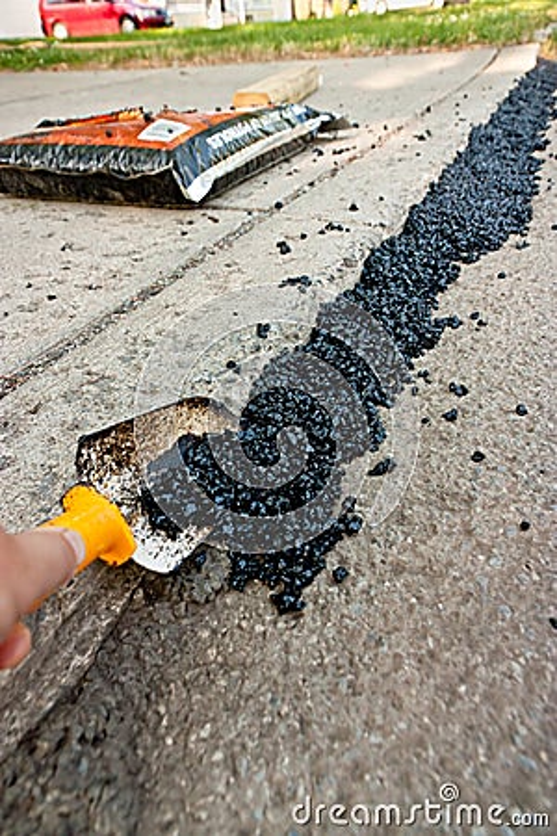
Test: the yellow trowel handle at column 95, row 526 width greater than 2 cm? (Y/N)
Y
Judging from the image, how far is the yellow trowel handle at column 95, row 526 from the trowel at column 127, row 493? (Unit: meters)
The distance is about 0.087 m.
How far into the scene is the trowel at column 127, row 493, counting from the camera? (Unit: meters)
0.727 m from the camera.
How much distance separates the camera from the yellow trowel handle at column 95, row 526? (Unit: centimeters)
It's roughly 64.2 cm from the lens.
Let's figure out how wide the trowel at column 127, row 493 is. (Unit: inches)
About 4.3 in.
